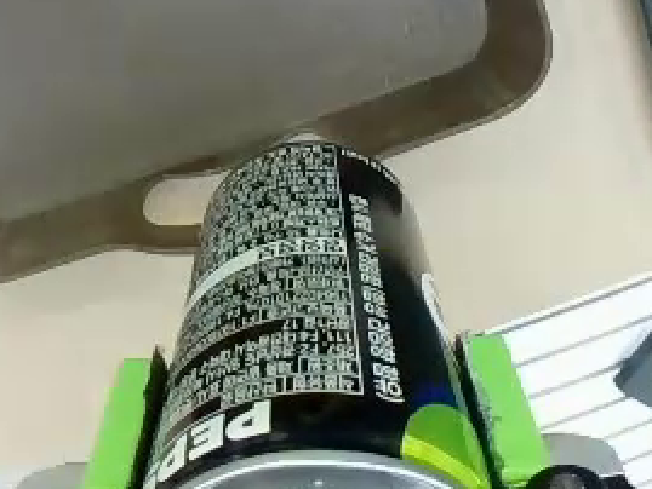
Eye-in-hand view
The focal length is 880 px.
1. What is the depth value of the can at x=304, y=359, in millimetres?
~122 mm
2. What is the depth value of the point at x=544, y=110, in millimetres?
~378 mm
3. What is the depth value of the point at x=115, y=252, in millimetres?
~392 mm
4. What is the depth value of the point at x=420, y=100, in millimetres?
~363 mm
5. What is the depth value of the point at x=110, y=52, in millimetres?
~353 mm
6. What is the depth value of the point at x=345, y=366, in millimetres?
~121 mm
